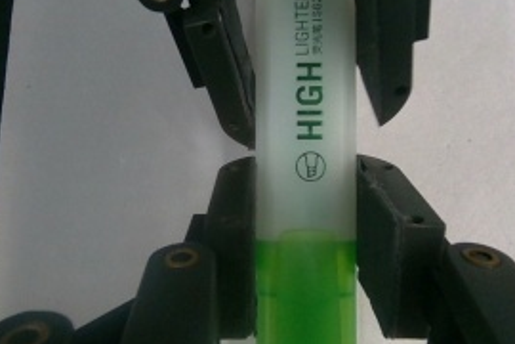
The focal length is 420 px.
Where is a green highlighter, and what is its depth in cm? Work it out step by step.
Position in the image: (306, 39)
Edges: (257, 168), (353, 167)
Size in pixels = sqrt((353 - 257)**2 + (168 - 167)**2) = 96 px
Real size ~ 1.9 cm
Distance = focal length * real size / size in pixels = 420 * 1.9 / 96 = 8.3 cm
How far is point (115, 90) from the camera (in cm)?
12.8
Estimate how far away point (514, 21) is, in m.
0.141
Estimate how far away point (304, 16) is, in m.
0.082
